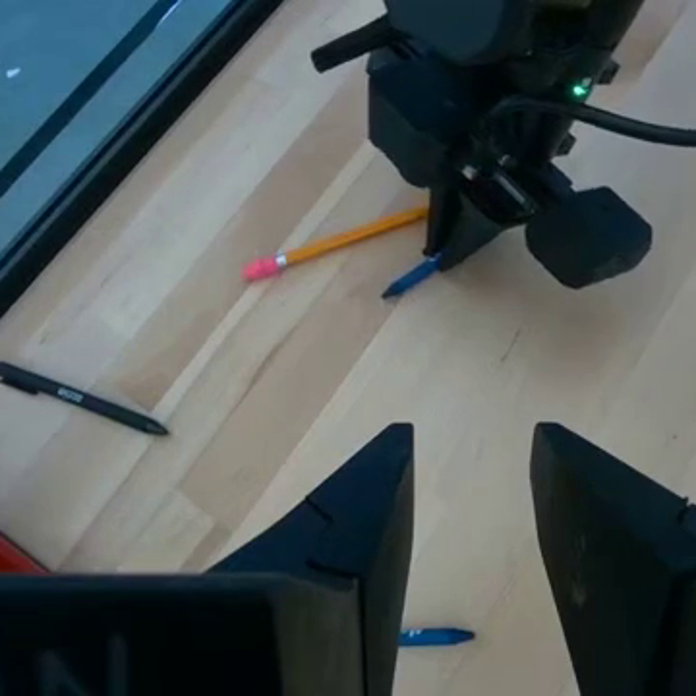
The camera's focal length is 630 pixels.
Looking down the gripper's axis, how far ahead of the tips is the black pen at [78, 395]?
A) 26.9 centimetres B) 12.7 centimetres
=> A)
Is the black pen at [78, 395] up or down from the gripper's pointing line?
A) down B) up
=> A)
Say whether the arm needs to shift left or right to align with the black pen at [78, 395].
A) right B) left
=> B)
